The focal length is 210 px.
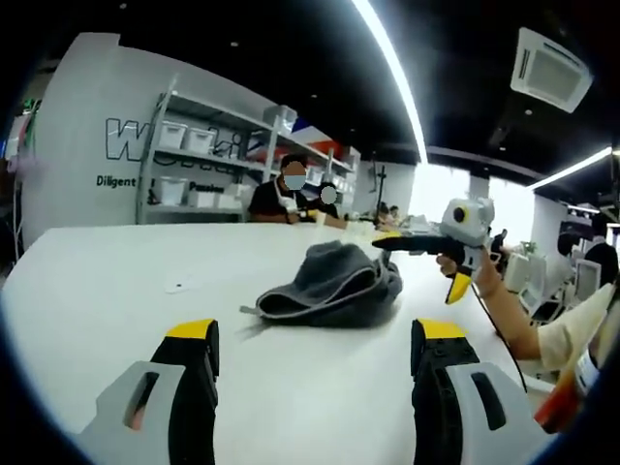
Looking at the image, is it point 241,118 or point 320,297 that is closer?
point 320,297

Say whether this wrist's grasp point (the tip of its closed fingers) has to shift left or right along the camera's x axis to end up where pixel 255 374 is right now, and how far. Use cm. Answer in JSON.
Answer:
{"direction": "left", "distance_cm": 6.0}

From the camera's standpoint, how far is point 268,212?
57.74 inches

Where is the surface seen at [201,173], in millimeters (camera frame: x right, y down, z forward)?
(-1495, -769, 2360)

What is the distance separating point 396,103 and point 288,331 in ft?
12.558

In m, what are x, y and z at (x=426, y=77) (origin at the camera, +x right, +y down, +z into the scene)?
(1.662, -2.262, 2.037)

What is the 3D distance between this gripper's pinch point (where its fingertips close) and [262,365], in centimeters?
13.3

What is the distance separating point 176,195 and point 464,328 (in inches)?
92.06

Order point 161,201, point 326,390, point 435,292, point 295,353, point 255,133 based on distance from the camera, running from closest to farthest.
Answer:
point 326,390 → point 295,353 → point 435,292 → point 161,201 → point 255,133

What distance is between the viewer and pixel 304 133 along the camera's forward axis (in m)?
3.965

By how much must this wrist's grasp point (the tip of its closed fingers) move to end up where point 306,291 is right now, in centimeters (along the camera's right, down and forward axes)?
(-1.0, 5.4, 22.9)

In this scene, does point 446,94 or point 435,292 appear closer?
point 435,292

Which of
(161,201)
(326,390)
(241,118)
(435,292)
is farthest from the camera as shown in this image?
(241,118)

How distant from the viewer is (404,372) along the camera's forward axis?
198 mm

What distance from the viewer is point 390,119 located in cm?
356.8

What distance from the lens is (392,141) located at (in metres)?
4.925

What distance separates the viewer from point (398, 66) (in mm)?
1508

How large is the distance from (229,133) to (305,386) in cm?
309.5

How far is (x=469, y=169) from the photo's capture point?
15.601 ft

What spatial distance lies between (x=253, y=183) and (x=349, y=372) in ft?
10.506

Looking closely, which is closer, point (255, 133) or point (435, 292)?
point (435, 292)

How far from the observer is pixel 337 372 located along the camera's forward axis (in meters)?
0.198

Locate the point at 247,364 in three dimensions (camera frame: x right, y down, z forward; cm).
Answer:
(-7.4, 14.9, 18.7)

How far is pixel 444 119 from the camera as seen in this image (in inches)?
121.42

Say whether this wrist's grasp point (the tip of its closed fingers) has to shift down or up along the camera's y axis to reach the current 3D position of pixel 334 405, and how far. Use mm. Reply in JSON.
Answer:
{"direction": "down", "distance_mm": 120}

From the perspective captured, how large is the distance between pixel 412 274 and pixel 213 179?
2.718 meters

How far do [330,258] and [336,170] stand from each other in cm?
489.8
